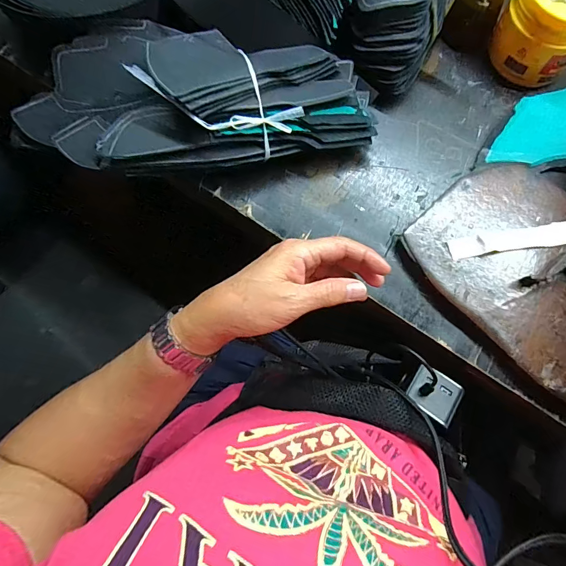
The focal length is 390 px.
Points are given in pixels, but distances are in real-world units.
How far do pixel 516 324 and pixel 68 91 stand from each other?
500 mm

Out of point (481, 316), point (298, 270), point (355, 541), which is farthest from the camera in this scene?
point (481, 316)

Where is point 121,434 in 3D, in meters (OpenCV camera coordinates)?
(-0.122, 0.115, 0.340)

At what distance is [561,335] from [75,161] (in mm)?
496

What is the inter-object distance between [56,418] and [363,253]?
10.53 inches

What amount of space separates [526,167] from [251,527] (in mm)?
403

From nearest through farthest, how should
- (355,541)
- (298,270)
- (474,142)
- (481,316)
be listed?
(355,541)
(298,270)
(481,316)
(474,142)

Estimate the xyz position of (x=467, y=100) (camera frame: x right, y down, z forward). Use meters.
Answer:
(0.215, -0.214, 0.410)

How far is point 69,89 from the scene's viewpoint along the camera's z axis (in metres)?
0.411

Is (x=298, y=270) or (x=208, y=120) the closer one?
(x=298, y=270)

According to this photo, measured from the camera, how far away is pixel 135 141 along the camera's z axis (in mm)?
378

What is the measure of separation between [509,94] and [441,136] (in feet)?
0.343

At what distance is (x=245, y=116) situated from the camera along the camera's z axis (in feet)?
1.185

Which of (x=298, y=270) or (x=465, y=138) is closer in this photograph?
(x=298, y=270)

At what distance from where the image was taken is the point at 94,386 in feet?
1.101

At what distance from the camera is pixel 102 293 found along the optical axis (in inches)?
26.17

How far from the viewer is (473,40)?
1.335 feet

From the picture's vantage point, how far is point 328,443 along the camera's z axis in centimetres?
31.4

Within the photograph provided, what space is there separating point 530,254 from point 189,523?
0.354 m

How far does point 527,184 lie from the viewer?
0.371 metres

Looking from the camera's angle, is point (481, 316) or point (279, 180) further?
point (279, 180)

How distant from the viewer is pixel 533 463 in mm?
712

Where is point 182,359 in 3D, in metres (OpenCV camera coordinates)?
(-0.073, 0.054, 0.313)
